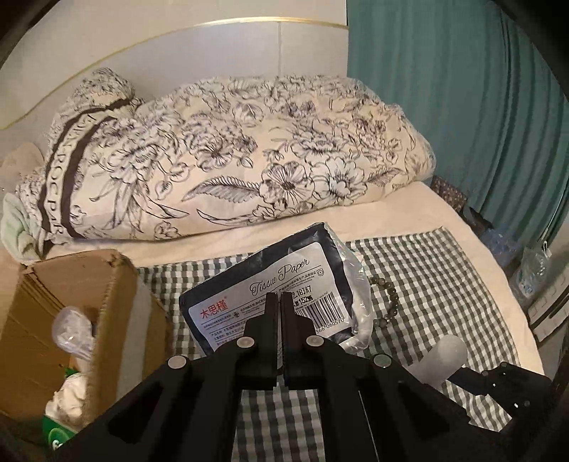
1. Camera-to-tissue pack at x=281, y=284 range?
Around 12.9 centimeters
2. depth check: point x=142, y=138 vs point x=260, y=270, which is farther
Point x=142, y=138
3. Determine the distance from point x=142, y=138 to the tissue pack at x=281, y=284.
Around 41.0 centimeters
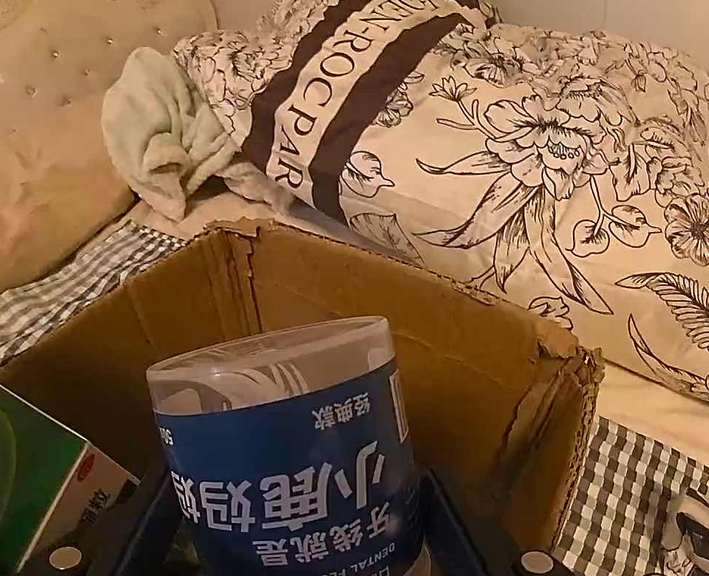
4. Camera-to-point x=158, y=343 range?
Around 24.5 centimeters
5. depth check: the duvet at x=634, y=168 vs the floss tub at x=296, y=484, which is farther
The duvet
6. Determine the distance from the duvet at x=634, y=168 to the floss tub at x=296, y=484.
Around 40.2 centimeters
